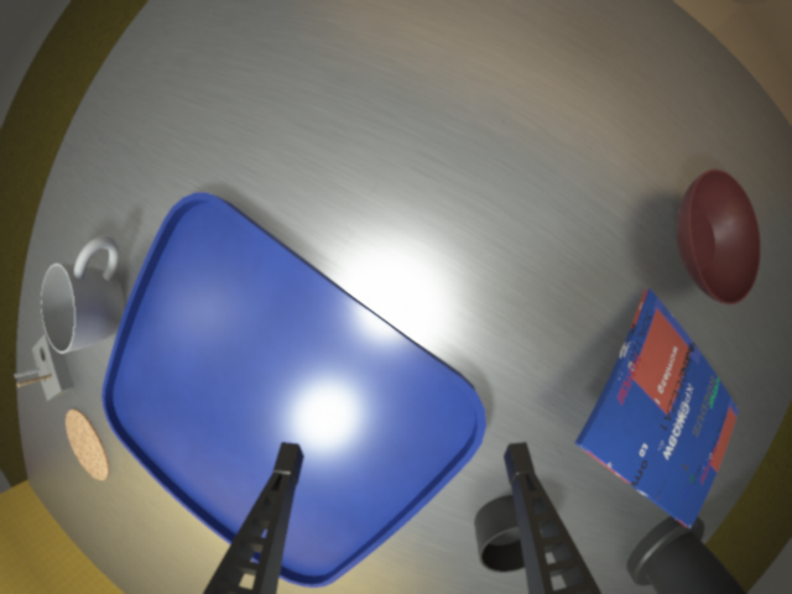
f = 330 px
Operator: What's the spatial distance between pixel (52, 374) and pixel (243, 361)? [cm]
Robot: 27 centimetres
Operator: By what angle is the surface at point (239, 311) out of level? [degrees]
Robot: 0 deg
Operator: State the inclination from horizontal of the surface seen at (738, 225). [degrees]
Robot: 59 deg
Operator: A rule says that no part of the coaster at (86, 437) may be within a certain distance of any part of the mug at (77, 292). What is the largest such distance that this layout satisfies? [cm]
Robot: 12 centimetres
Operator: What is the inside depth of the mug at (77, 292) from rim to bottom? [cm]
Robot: 5 centimetres
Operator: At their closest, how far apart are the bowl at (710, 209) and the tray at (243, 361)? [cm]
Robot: 16 centimetres
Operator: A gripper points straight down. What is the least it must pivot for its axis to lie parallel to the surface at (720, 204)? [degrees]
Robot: 39 deg
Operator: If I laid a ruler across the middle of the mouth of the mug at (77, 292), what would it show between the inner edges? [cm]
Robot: 7 centimetres
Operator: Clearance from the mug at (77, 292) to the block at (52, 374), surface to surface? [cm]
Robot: 9 centimetres
